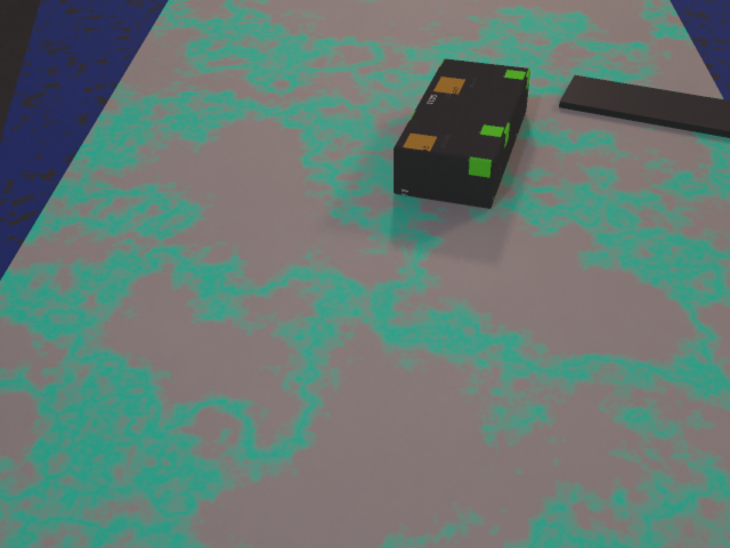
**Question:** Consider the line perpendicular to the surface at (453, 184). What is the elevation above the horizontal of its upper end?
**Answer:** 0 degrees

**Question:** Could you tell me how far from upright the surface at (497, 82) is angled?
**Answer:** 90 degrees

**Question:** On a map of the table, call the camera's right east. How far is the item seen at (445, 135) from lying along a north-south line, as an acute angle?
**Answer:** 19 degrees

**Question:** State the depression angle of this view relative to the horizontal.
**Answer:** 39 degrees

